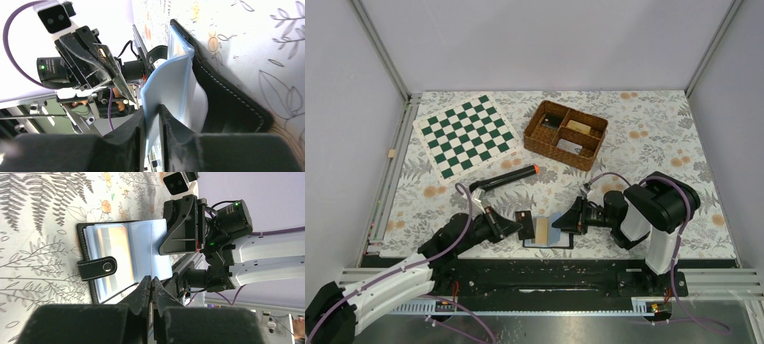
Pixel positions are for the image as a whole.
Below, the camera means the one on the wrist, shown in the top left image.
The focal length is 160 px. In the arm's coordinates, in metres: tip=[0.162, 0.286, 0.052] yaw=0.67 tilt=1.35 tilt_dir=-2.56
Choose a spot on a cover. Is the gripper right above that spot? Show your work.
Cover: pixel (230, 97)
Going straight down, the gripper lands at: (180, 101)
Error right in the image ≈ 0.038 m
Error up in the image ≈ 0.044 m
Image right, in the arm's axes = (cos(yaw), sin(yaw)) = (cos(0.67), sin(0.67)) = (0.784, 0.621)
Image up, in the arm's axes = (-sin(yaw), cos(yaw)) = (-0.621, 0.784)
Move = error right × image right + error up × image up = 0.038 × (0.784, 0.621) + 0.044 × (-0.621, 0.784) = (0.002, 0.058) m
Target = tip + move = (0.162, 0.286) + (0.002, 0.058) = (0.164, 0.344) m
Distance to move = √(0.002² + 0.058²) = 0.058 m
Lined up (within 0.02 m)? 0.058 ≥ 0.02, so no
